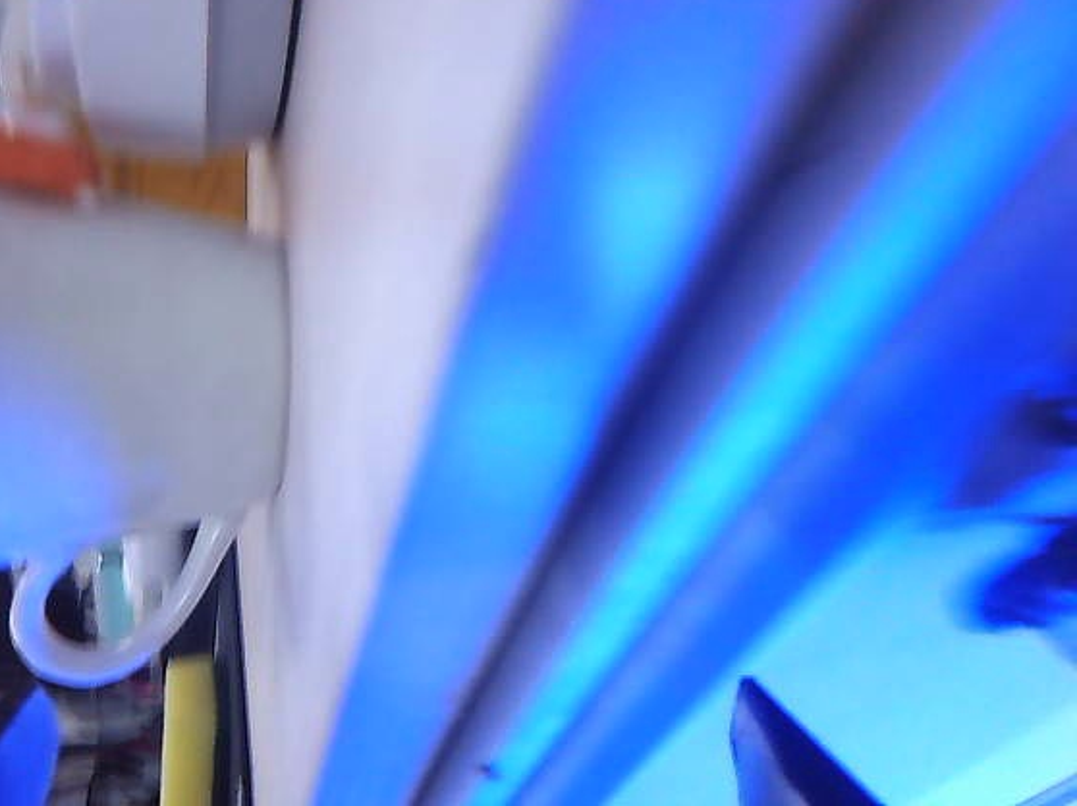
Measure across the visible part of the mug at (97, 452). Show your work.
Physical size ≈ 13.4 cm
Endpoints: (86, 686), (109, 200)
Size in the image = √((109 − 86)² + (686 − 200)²) = 487 px
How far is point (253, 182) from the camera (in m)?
0.349
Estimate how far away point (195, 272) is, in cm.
22.6
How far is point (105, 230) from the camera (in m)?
0.219
